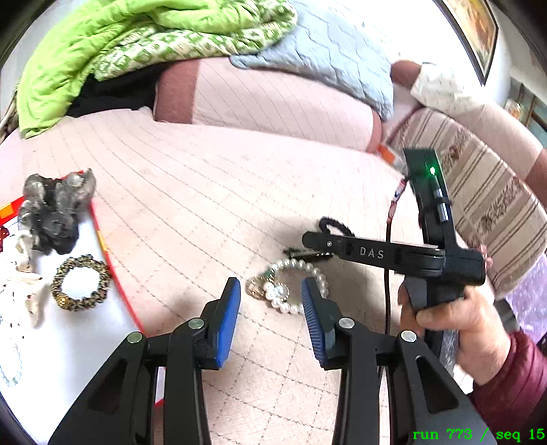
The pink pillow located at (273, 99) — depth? 491 mm.
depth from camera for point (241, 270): 204 mm.
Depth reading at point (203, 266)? 193 mm.
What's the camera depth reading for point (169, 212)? 223 mm.
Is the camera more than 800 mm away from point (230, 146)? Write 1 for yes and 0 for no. 0
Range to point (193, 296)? 168 mm.
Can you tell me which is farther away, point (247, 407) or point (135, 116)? Point (135, 116).
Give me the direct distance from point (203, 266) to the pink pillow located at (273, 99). 492 mm.
